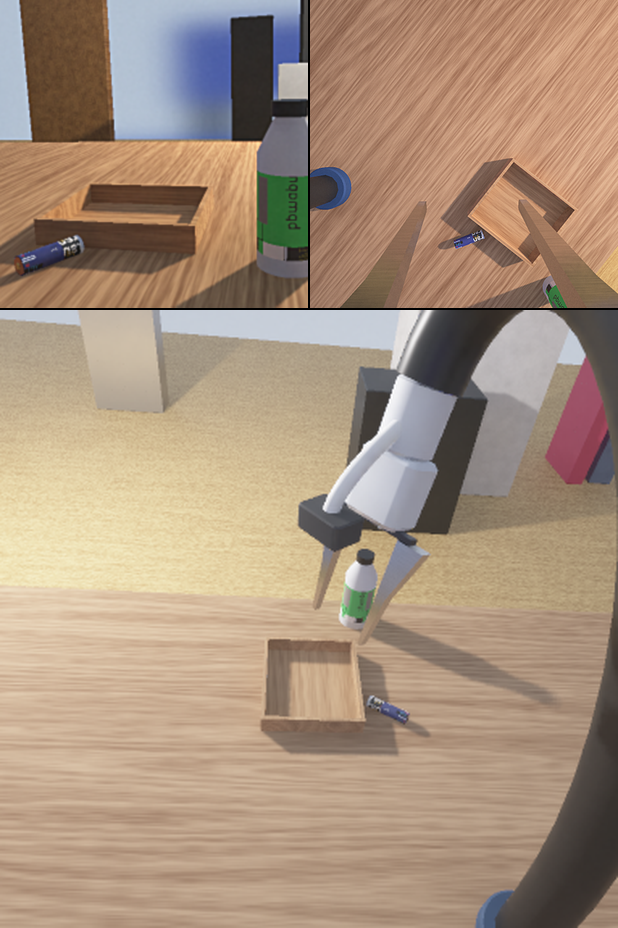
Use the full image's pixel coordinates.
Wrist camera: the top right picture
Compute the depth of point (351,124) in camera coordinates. 39.2 centimetres
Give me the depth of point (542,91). 38.9 centimetres
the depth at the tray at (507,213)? 38.6 centimetres
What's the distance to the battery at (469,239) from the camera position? 37.2 centimetres
